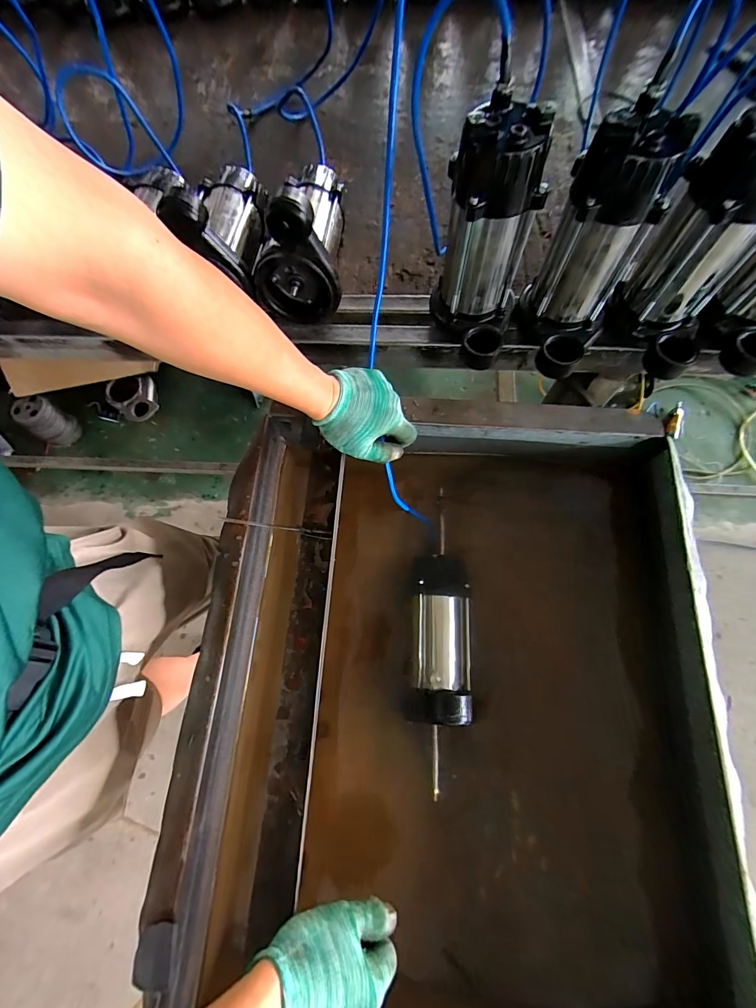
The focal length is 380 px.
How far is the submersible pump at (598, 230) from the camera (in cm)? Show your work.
Edges: (660, 85), (535, 337)
Physical span ≈ 34.4 cm
Apparent span = √((660 − 535)² + (337 − 85)²) = 281 px
Depth = focal length × physical span / apparent span = 380 × 34.4 / 281 = 46.5 cm
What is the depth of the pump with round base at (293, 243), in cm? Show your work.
Edges: (310, 164), (303, 324)
Physical span ≈ 23.9 cm
Apparent span = √((310 − 303)² + (324 − 164)²) = 160 px
Depth = focal length × physical span / apparent span = 380 × 23.9 / 160 = 56.8 cm
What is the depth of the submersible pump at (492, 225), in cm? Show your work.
Edges: (548, 103), (467, 362)
Physical span ≈ 33.9 cm
Apparent span = √((548 − 467)² + (362 − 103)²) = 271 px
Depth = focal length × physical span / apparent span = 380 × 33.9 / 271 = 47.5 cm
